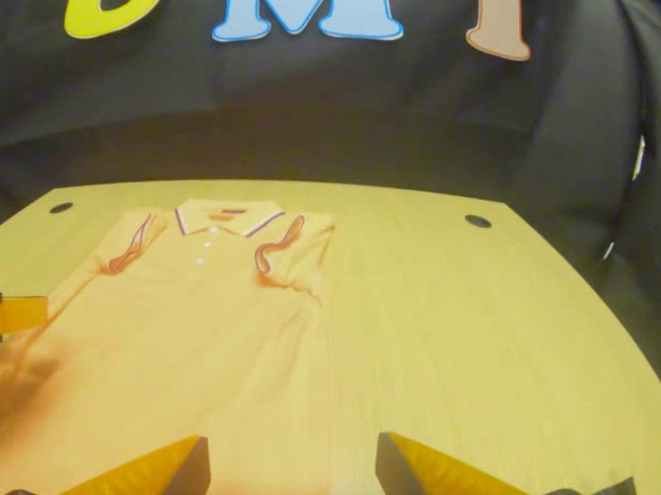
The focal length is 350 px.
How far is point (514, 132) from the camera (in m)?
0.54
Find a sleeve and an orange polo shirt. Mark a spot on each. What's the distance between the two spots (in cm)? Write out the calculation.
Sleeve: at (288, 255), depth ~ 40.9 cm
Orange polo shirt: at (177, 352), depth ~ 30.4 cm
Offset across the image ~ 15.3 cm
Depth offset = 40.9 - 30.4 = 10.5 cm
Distance = sqrt(offset across the image**2 + depth offset**2) = sqrt(15.3**2 + 10.5**2) = 18.6 cm
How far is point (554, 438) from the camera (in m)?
0.23
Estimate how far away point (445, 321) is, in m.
0.35
